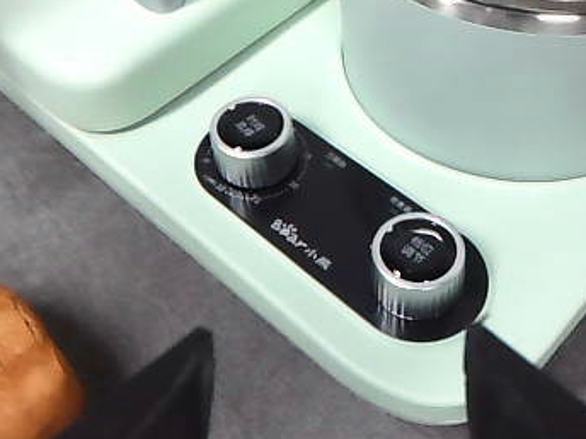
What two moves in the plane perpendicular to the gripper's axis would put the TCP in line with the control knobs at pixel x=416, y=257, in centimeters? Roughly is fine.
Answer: right: 3 and down: 5
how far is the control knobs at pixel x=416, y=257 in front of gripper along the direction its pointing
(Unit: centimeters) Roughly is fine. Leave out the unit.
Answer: 13
